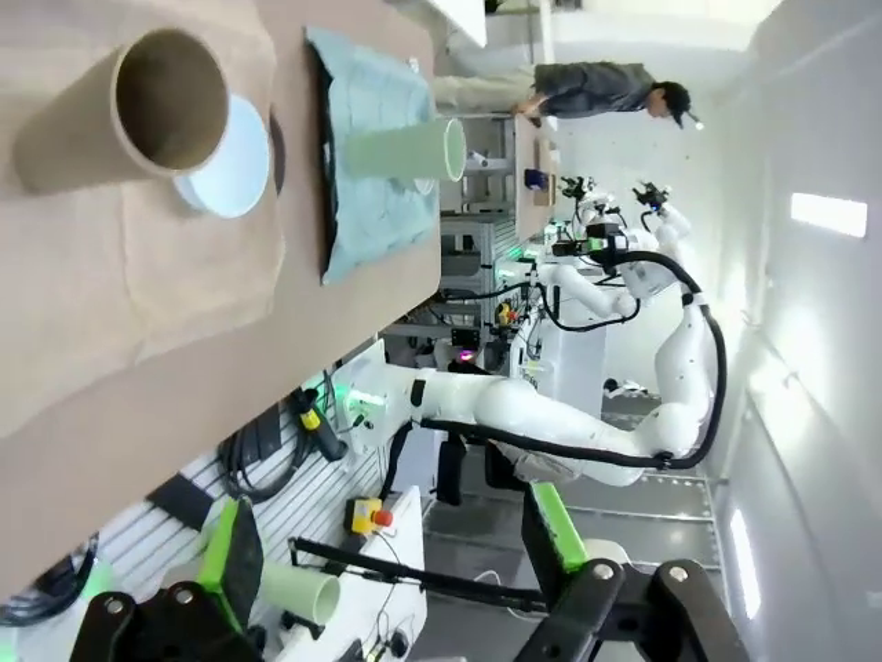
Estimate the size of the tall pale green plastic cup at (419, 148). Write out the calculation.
Physical span ≈ 17.9 cm
Endpoints: (343, 148), (466, 148)
Apparent span = 466 − 343 = 123 px
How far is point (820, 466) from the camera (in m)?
2.016
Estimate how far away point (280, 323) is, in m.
0.598
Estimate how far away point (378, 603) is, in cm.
113.8
